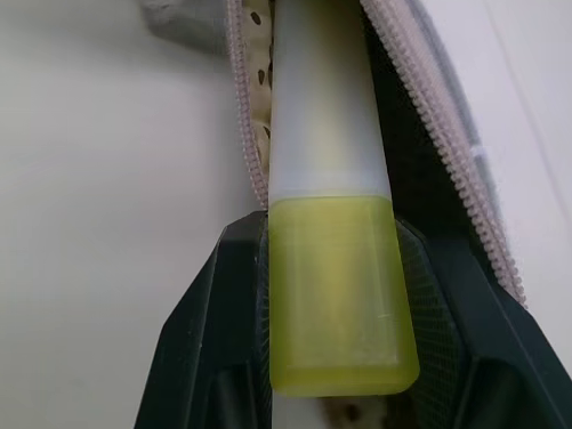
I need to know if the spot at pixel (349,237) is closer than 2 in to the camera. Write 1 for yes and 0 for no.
0
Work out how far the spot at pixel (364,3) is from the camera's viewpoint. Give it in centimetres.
7.8 cm.
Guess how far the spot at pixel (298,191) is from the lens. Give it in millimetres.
91 mm.
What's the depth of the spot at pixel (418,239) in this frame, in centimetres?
7.9 cm.
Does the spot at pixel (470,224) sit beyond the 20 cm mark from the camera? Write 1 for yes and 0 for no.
0
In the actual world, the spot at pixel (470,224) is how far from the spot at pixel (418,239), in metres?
0.014 m.
